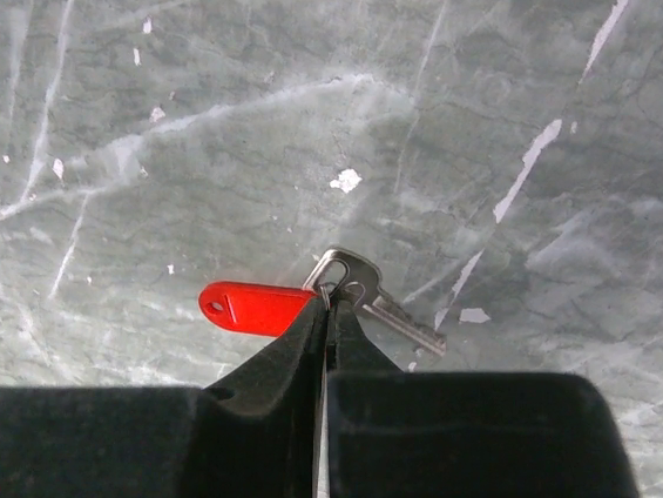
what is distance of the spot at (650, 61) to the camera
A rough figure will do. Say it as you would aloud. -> Four inches
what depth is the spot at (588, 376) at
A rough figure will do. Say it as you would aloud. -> Six inches
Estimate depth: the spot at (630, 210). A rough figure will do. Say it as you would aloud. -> Five inches
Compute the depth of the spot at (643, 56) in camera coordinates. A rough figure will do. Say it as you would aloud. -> Four inches
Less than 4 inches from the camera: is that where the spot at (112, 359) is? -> No
